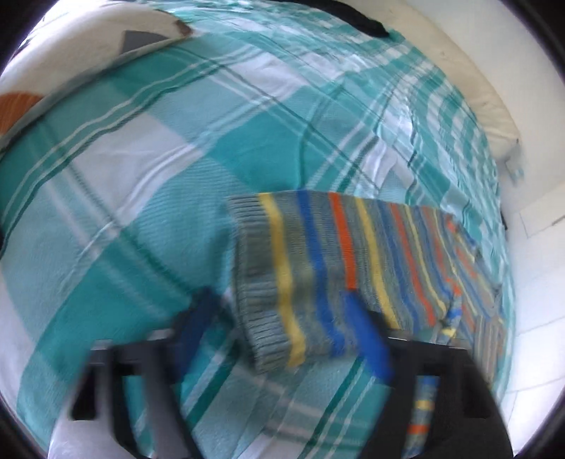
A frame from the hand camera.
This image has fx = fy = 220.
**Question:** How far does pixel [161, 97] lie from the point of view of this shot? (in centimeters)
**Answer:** 13.6 cm

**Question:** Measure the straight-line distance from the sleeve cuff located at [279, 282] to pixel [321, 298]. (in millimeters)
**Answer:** 30 mm

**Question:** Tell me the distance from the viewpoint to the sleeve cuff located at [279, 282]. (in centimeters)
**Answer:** 11.7 cm

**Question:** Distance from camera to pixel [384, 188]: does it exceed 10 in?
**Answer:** no

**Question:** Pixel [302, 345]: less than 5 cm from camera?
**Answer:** no

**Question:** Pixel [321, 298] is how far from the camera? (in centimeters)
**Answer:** 12.7 cm

